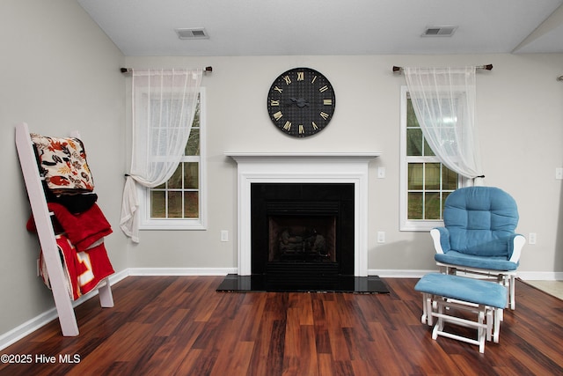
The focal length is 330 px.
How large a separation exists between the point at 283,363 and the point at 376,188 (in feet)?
7.51

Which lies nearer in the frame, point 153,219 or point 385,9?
point 385,9

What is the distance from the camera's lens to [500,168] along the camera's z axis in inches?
141

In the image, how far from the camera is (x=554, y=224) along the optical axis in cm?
357

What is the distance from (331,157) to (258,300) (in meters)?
1.65

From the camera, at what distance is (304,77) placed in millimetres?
3635

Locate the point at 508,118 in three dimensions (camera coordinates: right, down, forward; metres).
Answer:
(2.49, -0.76, 3.58)

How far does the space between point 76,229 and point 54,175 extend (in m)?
0.41

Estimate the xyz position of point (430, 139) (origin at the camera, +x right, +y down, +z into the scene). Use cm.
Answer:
(161, -52, 354)

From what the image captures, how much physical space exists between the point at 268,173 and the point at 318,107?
913mm

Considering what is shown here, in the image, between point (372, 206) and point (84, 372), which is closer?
point (84, 372)

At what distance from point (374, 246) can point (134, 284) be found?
8.56 ft

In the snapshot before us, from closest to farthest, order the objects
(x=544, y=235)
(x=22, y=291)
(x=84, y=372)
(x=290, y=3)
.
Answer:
(x=84, y=372), (x=22, y=291), (x=290, y=3), (x=544, y=235)

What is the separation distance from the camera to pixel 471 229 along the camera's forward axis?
3.07 meters

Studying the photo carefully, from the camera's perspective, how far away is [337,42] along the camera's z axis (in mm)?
3443

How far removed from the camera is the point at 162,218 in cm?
380

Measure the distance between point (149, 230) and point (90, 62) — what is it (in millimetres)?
1811

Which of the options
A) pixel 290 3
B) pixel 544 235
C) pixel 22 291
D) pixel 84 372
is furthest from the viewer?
pixel 544 235

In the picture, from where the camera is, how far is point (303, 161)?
3600mm

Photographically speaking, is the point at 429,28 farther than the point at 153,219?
No

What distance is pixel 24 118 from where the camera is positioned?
2.32 meters

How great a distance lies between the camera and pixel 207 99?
369 centimetres

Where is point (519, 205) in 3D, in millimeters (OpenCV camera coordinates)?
(2605, 193, 3584)
